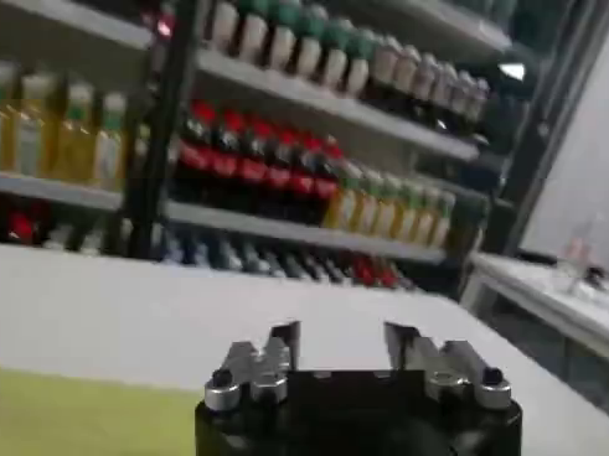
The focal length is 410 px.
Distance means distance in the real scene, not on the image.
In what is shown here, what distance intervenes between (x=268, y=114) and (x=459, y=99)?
1.976 ft

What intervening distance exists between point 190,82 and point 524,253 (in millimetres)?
2445

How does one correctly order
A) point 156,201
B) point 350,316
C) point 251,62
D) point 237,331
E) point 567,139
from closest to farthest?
point 237,331 → point 350,316 → point 156,201 → point 251,62 → point 567,139

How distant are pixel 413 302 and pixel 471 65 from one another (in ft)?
3.787

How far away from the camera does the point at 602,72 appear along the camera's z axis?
94.46 inches

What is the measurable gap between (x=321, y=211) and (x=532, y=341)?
1.954 m

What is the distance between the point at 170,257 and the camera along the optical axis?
3.600 feet

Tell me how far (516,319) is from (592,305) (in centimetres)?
184.0

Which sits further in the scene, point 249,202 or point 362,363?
point 249,202

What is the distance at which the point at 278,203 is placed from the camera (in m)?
1.128

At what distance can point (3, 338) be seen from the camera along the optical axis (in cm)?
31.3

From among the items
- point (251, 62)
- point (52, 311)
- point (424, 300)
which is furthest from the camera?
point (251, 62)

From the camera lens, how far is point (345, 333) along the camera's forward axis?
0.485 meters

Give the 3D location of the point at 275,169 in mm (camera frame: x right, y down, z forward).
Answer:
(-74, -155, 1090)

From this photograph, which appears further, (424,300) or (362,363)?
(424,300)

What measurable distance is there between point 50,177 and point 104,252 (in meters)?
0.217

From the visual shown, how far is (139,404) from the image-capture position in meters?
0.291

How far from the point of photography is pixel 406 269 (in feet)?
5.110

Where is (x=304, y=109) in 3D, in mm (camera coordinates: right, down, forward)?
(2, -395, 1375)

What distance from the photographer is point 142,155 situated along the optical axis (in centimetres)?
85.7

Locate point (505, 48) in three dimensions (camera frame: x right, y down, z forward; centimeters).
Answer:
(64.4, -57.3, 128.4)

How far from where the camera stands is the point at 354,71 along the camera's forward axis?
111.3 cm

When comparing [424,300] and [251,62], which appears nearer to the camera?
[424,300]
